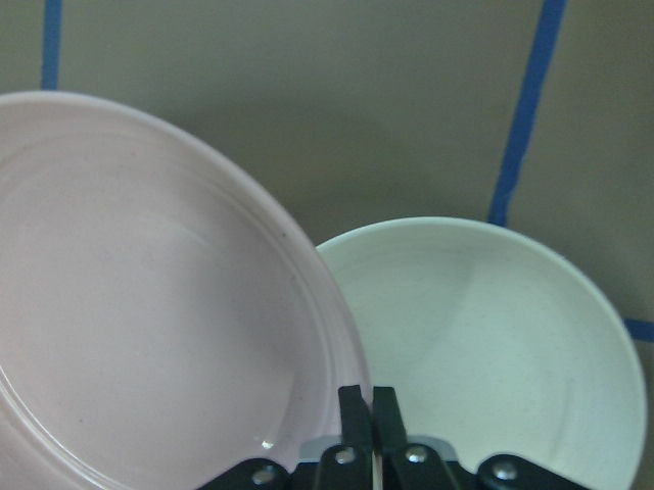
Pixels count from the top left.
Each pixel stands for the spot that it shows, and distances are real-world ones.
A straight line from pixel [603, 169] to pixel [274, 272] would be 0.165 meters long.
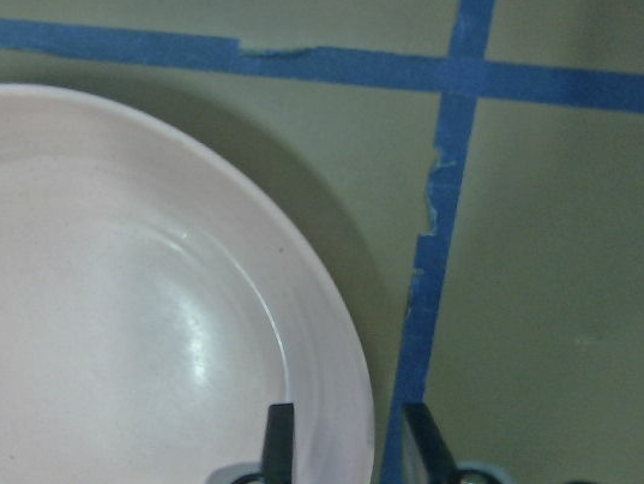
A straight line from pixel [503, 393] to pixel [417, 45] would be 0.112 meters long.
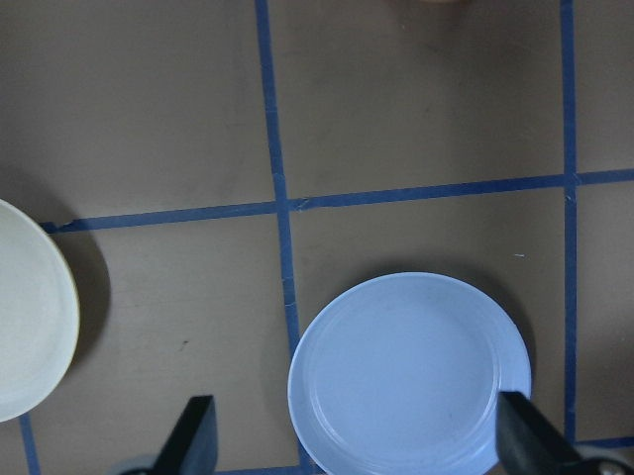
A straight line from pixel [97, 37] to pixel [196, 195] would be 0.146 meters long.
